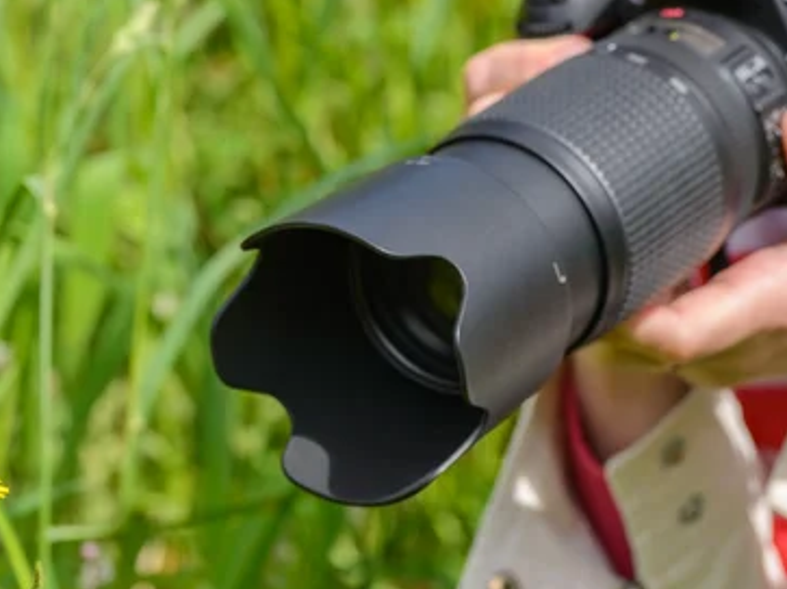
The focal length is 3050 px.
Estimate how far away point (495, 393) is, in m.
0.925
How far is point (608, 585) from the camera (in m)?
1.108
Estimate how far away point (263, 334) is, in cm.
99.7
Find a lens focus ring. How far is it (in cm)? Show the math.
Location: (631, 161)
Edges: (560, 66), (705, 256)
Apparent size = sqrt((705 - 560)**2 + (256 - 66)**2) = 239 px
Actual size ~ 7.7 cm
Depth = focal length * actual size / apparent size = 3050 * 7.7 / 239 = 98.3 cm
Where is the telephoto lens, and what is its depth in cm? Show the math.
Location: (501, 250)
Edges: (285, 406), (779, 50)
Apparent size = sqrt((779 - 285)**2 + (406 - 50)**2) = 609 px
Actual size ~ 19.7 cm
Depth = focal length * actual size / apparent size = 3050 * 19.7 / 609 = 98.7 cm
